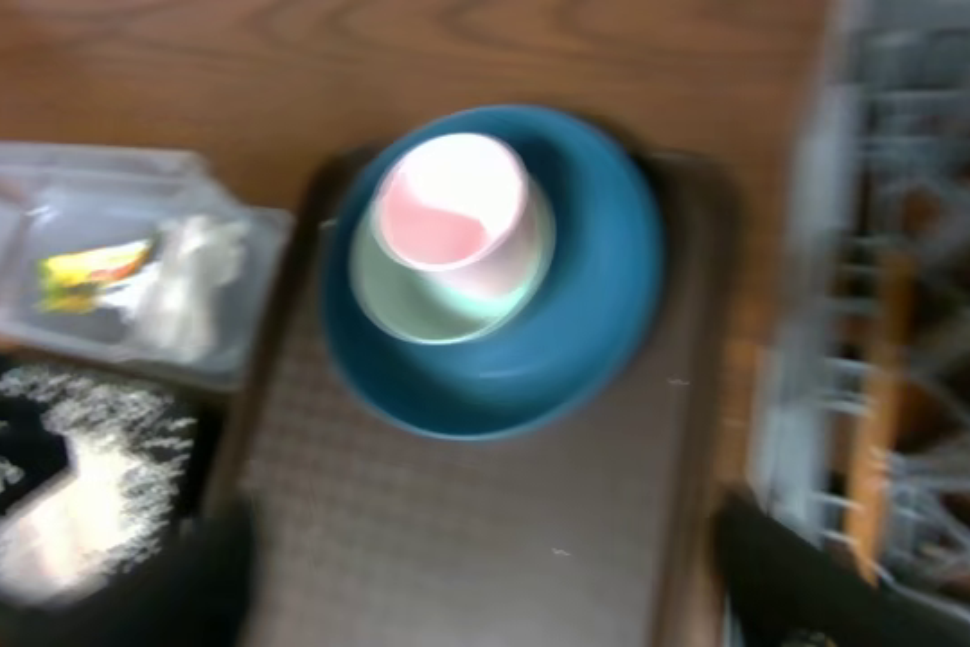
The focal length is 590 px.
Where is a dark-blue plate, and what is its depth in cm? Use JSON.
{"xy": [476, 389], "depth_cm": 35.6}
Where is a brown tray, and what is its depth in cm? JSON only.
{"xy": [502, 541], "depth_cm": 33.1}
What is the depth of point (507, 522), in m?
0.333
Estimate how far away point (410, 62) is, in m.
0.456
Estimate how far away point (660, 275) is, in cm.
34.5
